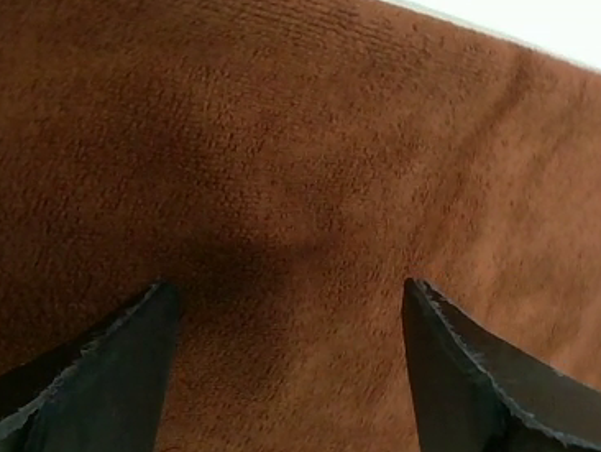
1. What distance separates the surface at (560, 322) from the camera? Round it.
23 cm
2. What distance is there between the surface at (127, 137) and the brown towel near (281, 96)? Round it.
3 cm
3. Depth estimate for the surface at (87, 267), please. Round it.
14 cm
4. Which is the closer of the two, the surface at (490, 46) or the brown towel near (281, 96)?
the brown towel near (281, 96)
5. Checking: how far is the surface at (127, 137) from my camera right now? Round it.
13 cm
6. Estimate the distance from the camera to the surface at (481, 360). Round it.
10 cm
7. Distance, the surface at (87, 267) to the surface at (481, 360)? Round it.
8 cm
